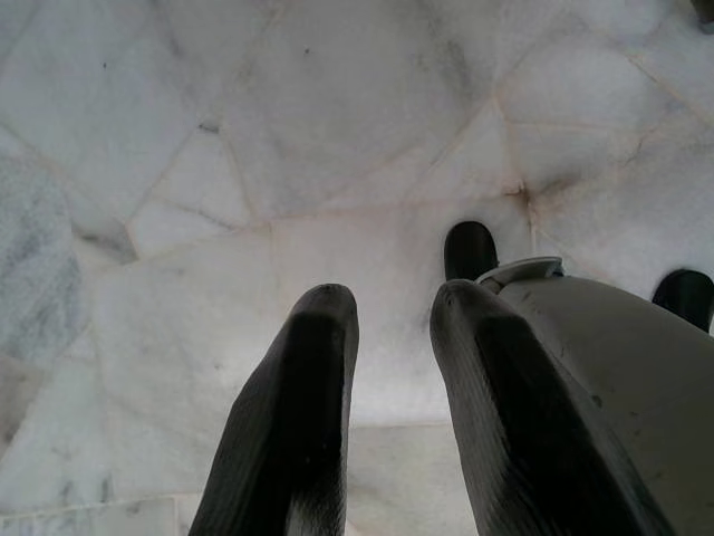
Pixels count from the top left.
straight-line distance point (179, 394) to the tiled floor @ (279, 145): 0.42 m
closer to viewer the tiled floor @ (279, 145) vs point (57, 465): the tiled floor @ (279, 145)
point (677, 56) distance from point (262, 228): 0.61 m
